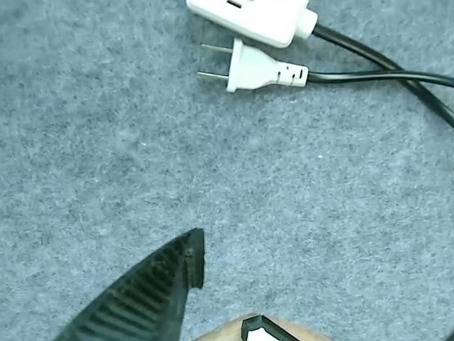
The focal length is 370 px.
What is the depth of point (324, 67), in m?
0.182
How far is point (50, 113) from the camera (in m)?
0.190
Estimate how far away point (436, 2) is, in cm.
17.3
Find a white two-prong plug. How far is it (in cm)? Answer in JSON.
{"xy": [253, 69], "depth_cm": 17.2}
